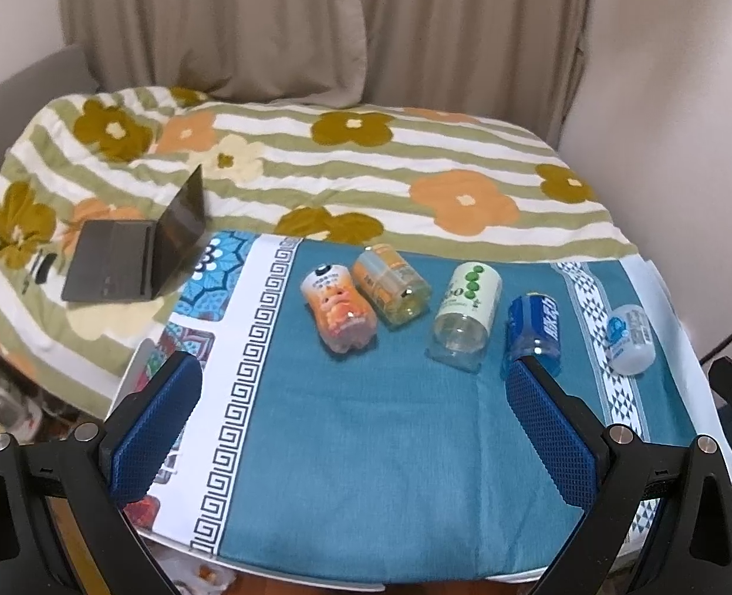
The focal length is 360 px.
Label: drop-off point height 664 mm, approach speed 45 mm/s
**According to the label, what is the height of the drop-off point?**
The drop-off point height is 664 mm.

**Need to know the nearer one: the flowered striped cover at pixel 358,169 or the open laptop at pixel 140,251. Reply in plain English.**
Of the two, the flowered striped cover at pixel 358,169 and the open laptop at pixel 140,251, the one nearest the camera is the open laptop.

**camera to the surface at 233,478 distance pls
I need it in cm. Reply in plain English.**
The surface at 233,478 lies at roughly 28.9 cm from the camera.

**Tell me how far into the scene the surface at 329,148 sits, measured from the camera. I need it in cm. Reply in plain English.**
The distance between the lens and the surface at 329,148 is 100.2 cm.

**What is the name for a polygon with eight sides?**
An octagon

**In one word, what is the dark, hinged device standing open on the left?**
Laptop

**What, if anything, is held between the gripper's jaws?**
The gripper's jaws are open and hold nothing.

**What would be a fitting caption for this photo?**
Five plastic bottles lie on a blue-covered table beside a bed with a floral striped cover.

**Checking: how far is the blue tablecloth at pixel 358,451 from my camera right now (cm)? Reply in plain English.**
From the viewpoint of this photo, the blue tablecloth at pixel 358,451 is 32.1 cm away.

